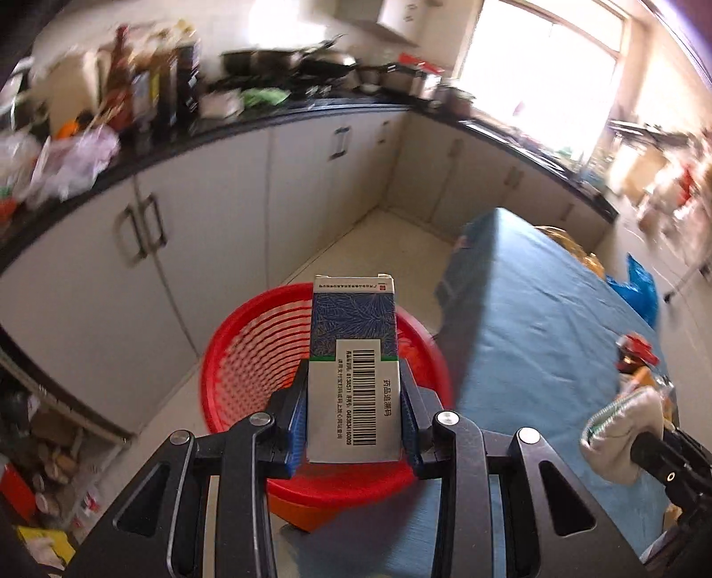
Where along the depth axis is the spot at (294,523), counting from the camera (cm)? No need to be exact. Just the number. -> 24
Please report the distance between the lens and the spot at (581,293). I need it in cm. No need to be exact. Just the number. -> 42
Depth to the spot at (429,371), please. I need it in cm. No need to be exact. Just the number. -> 24
